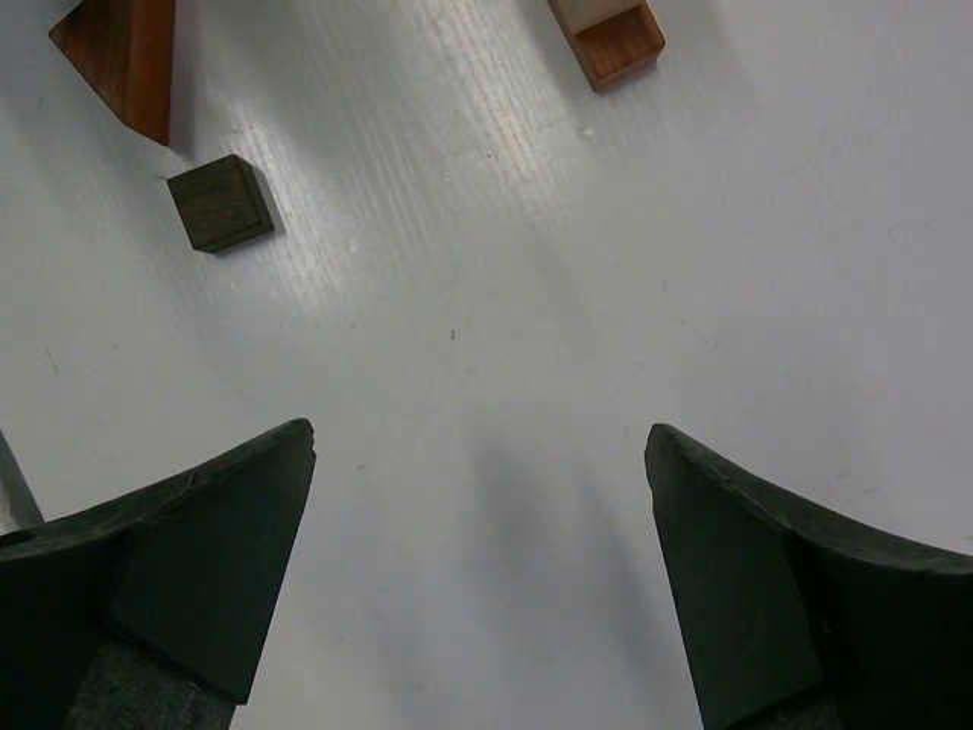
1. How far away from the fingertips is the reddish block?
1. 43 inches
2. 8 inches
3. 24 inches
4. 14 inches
2.
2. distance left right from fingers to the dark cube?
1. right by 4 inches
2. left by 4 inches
2.
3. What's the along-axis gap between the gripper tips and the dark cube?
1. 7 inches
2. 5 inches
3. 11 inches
2.
